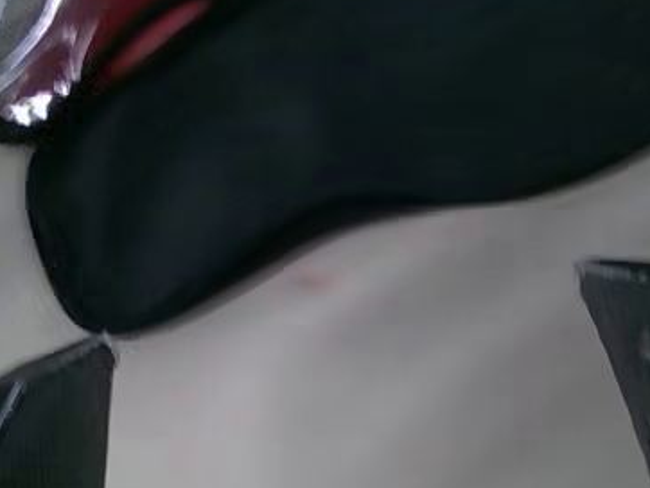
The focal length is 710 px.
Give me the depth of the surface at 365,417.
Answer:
18.8 cm
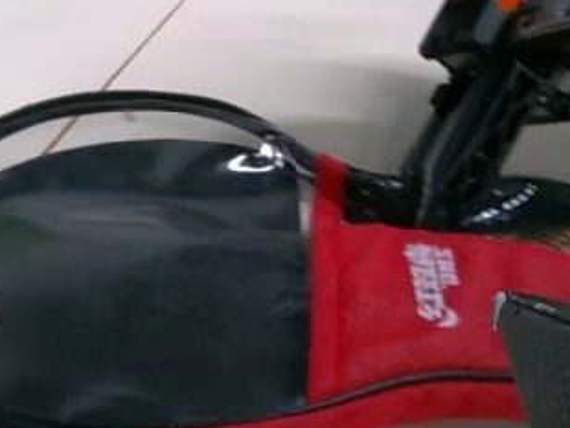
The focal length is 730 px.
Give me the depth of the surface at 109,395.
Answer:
20.4 cm
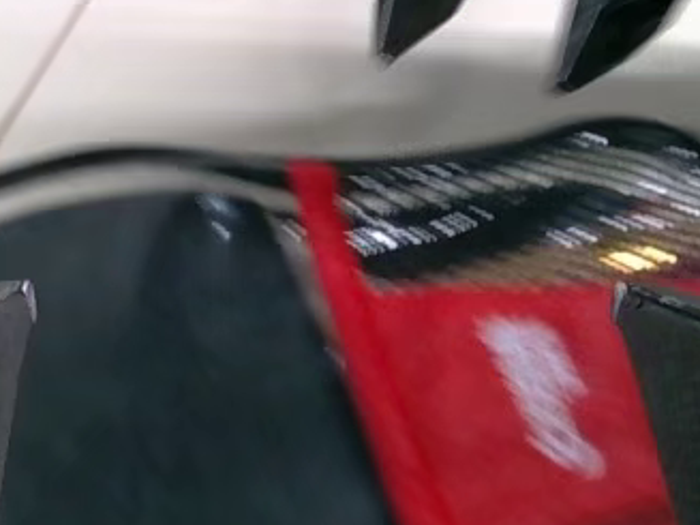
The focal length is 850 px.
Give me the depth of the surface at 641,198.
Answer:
25.4 cm
